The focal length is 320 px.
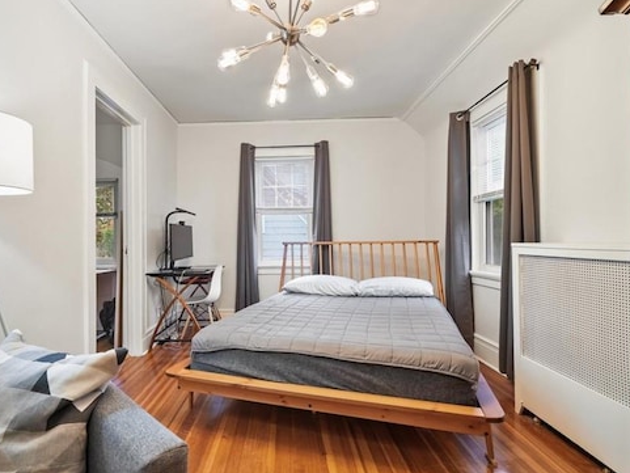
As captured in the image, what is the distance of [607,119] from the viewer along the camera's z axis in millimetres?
1844

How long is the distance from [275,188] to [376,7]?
9.19ft

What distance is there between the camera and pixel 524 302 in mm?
2070

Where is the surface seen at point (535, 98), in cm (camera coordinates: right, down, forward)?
(145, -93, 233)

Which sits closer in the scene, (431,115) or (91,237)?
(91,237)

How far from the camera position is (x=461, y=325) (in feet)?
10.4

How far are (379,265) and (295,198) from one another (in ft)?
4.42

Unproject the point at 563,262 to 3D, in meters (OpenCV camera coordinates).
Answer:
(1.24, 0.13, 1.80)

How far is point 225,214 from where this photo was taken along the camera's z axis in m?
4.03

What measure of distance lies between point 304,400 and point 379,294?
1579 mm

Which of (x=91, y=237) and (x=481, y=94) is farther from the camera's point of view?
(x=481, y=94)

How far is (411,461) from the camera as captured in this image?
5.21 feet

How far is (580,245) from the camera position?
1696mm

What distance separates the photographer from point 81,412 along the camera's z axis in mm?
775

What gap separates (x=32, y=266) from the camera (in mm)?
1527

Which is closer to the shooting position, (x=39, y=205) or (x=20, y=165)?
(x=20, y=165)

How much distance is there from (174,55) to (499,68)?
249cm

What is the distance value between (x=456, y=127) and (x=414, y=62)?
0.81 metres

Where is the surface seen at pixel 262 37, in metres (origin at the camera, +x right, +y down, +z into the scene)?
(-0.39, -1.43, 2.25)

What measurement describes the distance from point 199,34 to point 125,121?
1.09 m

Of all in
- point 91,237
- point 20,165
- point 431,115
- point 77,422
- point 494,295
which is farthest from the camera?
point 431,115

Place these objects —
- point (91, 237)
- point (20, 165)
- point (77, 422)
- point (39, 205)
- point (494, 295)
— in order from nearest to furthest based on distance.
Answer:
1. point (77, 422)
2. point (20, 165)
3. point (39, 205)
4. point (91, 237)
5. point (494, 295)

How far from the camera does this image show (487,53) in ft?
8.18
